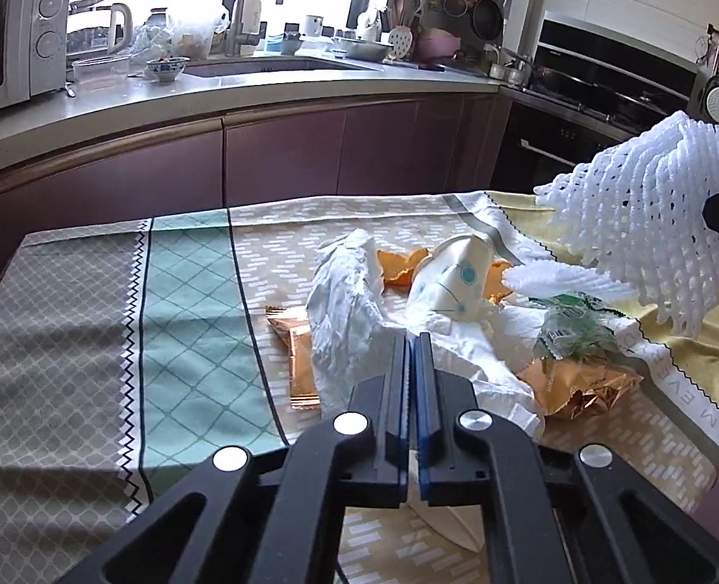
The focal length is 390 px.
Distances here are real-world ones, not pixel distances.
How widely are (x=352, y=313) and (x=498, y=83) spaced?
1.89 metres

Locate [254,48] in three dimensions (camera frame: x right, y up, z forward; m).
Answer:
(-0.369, 0.767, 1.051)

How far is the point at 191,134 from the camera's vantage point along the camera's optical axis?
0.58 m

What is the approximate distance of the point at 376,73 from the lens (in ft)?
3.25

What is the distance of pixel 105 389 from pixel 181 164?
0.50 meters

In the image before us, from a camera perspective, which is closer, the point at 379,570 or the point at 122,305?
the point at 379,570

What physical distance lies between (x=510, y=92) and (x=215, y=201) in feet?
4.55

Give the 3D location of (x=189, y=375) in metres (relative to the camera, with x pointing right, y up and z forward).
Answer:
(-0.111, -0.056, 0.234)

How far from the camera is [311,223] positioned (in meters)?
0.40

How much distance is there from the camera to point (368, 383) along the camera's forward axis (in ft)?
0.34

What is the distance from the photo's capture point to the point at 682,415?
235 millimetres

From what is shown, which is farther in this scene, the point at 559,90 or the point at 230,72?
the point at 559,90

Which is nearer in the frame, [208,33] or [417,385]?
[417,385]

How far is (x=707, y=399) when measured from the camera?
0.24 metres

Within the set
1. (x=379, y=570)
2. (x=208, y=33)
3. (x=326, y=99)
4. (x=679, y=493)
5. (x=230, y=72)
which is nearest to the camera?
(x=379, y=570)

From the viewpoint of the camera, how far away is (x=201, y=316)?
27.6 centimetres

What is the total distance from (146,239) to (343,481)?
1.128ft

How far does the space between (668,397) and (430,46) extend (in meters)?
1.86

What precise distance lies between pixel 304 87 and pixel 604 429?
0.77m

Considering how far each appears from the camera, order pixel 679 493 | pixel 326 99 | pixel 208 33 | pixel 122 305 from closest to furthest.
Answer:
pixel 679 493, pixel 122 305, pixel 326 99, pixel 208 33

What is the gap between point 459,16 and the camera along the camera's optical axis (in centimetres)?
167.9

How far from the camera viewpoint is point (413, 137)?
3.794 ft

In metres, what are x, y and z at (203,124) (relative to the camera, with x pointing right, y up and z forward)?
(-0.277, 0.277, 0.588)
